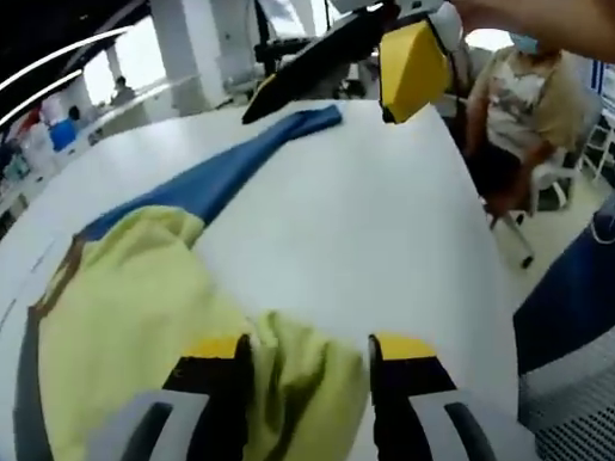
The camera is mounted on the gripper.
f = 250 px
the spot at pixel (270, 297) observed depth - 6.3 inches.
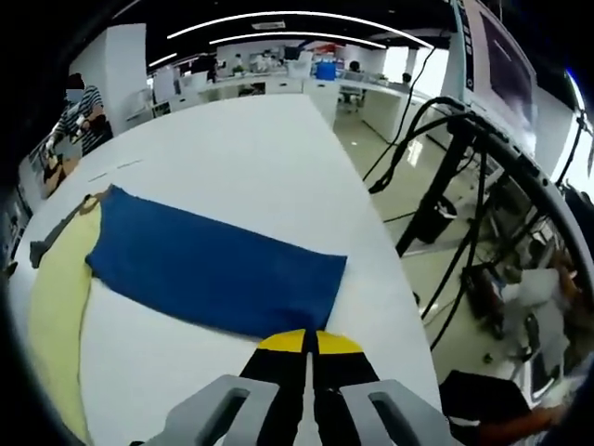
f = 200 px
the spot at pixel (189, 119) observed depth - 20.3 inches.
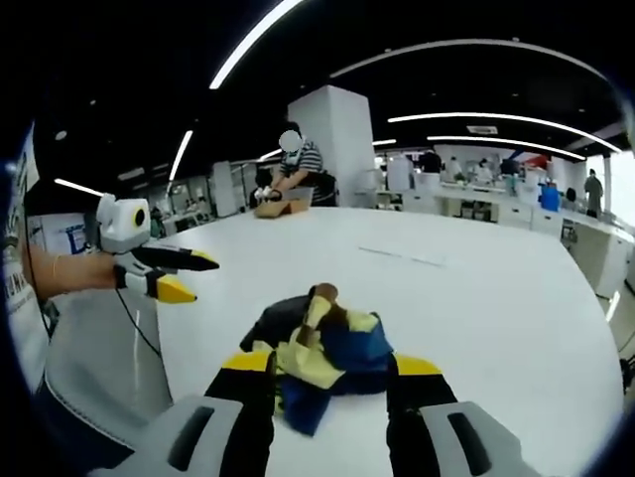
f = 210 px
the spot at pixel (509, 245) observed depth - 20.7 inches.
